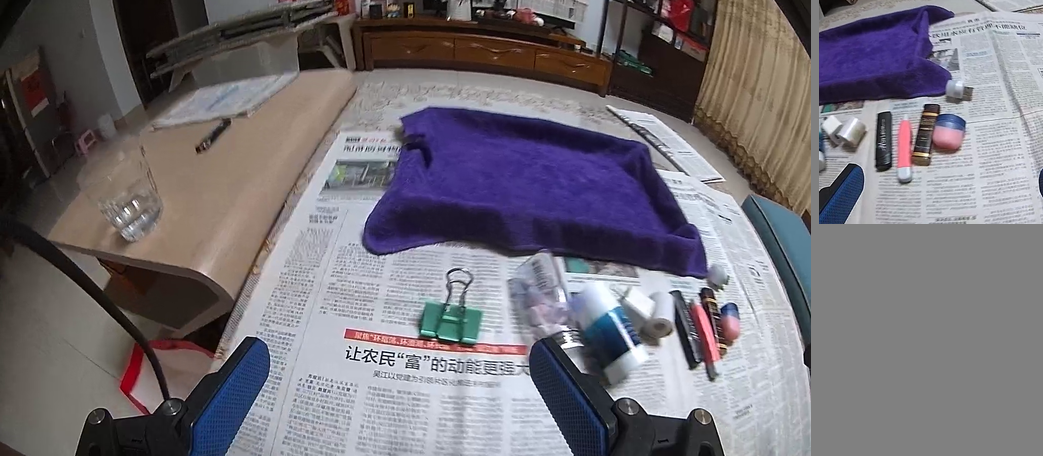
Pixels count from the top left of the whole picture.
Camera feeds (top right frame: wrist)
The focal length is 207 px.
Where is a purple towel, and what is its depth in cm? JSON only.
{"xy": [860, 59], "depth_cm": 36.6}
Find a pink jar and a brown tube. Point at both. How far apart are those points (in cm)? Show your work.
Pink jar: at (949, 134), depth ≈ 22.8 cm
Brown tube: at (925, 134), depth ≈ 24.0 cm
Gap across the image ≈ 2.8 cm
Depth gap = 24.0 − 22.8 = 1.2 cm
Straight-line distance = √(gap across the image² + depth gap²) = √(2.8² + 1.2²) = 3.0 cm
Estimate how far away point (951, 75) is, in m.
0.309
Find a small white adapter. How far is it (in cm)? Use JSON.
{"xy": [959, 89], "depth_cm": 26.6}
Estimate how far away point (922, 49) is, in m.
0.315
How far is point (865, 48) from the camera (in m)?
0.389
